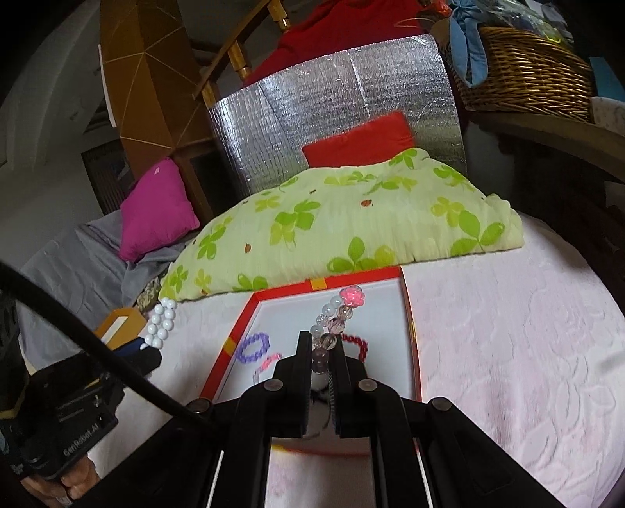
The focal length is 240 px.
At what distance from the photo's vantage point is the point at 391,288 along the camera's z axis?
0.358 metres

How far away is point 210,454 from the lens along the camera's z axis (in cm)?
5.5

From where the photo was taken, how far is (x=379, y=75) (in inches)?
24.30

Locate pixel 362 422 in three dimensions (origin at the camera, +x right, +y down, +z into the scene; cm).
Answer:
(1.5, 4.9, 6.8)

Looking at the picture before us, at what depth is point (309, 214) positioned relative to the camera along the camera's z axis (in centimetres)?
46.3

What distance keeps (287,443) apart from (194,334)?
0.323m

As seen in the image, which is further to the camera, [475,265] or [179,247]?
[179,247]

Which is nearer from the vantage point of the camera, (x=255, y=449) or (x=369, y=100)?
(x=255, y=449)

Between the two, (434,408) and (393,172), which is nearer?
(434,408)

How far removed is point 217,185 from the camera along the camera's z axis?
0.999 m

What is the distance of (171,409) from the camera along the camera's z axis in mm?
50

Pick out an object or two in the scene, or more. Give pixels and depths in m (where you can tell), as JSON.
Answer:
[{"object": "pink bedspread", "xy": [508, 351], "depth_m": 0.206}, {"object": "pink flower bead", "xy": [351, 295], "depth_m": 0.140}, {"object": "purple bracelet", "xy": [254, 345]}, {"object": "red tray", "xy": [410, 312]}]

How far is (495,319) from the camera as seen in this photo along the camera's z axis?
249 mm

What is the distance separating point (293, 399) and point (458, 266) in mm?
377

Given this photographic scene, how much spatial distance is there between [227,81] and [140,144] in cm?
52.1

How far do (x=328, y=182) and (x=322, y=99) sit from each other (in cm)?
45.1

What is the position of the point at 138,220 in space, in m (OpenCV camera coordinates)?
(-0.699, -0.215, 0.737)

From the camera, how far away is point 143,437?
244 mm
